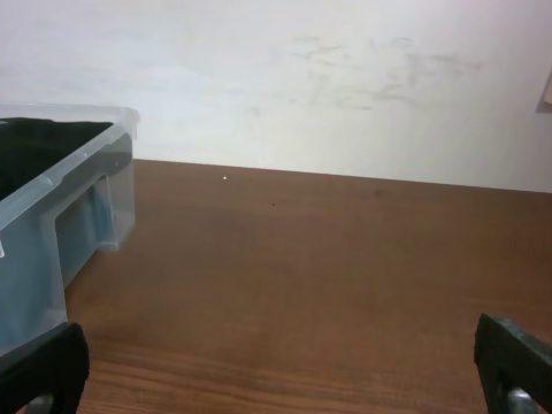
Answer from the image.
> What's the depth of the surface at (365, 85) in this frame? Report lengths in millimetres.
Maybe 554 millimetres.
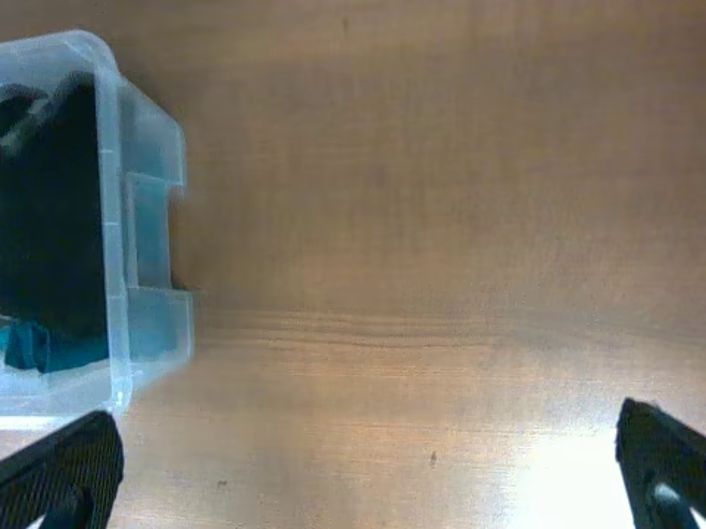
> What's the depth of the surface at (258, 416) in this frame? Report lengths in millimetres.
Maybe 449 millimetres.
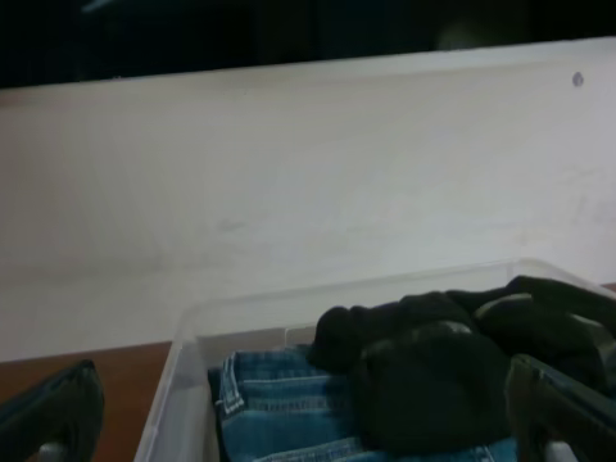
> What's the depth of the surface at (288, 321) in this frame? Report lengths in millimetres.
Maybe 434 millimetres.
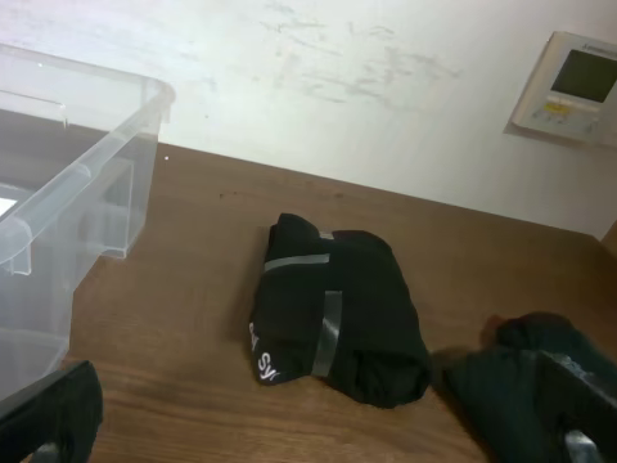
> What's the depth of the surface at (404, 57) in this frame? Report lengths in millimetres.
Maybe 542 millimetres.
